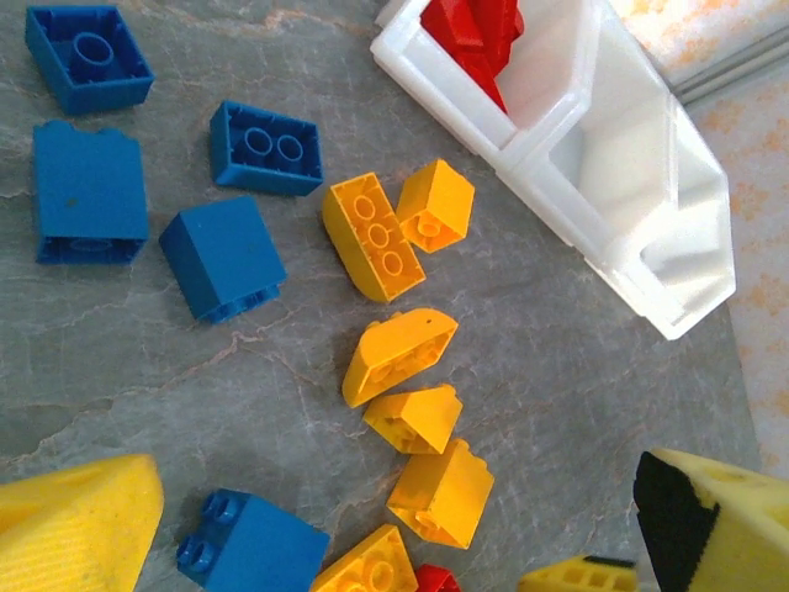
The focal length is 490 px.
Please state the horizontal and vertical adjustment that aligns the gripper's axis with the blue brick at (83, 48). left 12.1 centimetres, then up 7.8 centimetres
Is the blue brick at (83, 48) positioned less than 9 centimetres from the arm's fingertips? no
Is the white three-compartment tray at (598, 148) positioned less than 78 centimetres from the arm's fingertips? yes
